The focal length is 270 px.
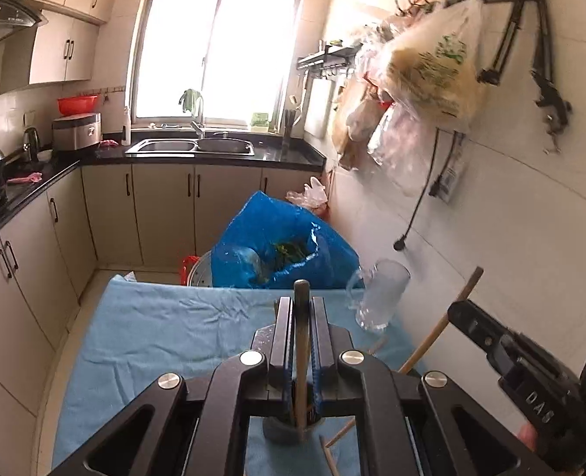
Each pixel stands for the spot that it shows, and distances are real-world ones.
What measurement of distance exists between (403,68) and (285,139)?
1.418 meters

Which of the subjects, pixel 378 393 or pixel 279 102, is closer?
pixel 378 393

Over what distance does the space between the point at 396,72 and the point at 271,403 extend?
0.596m

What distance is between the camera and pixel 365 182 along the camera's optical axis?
1.005 metres

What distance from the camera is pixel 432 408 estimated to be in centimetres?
5.4

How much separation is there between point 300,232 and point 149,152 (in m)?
1.037

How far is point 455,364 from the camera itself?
515mm

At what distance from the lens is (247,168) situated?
138.2cm

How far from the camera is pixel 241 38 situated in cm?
148.6

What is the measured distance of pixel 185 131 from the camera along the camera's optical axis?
65.89 inches

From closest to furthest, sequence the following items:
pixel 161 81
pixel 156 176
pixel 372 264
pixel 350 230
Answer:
pixel 372 264, pixel 350 230, pixel 156 176, pixel 161 81

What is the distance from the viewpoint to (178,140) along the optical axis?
5.118 ft

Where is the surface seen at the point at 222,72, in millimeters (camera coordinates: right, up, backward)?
(-513, 1177, -1604)

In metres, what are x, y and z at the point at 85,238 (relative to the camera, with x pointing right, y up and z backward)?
(-1.279, -0.006, -1.287)

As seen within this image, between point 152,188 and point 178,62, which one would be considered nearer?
point 152,188

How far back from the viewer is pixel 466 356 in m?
0.487

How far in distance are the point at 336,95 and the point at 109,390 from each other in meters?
1.480

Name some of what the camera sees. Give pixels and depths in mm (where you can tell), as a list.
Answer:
- blue cloth [165, 336]: 452 mm
- blue bag [278, 253]: 902 mm
- dark utensil cup [287, 430]: 270 mm
- wooden chopstick [301, 336]: 116 mm
- tiled wall [522, 227]: 377 mm
- glass mug [381, 302]
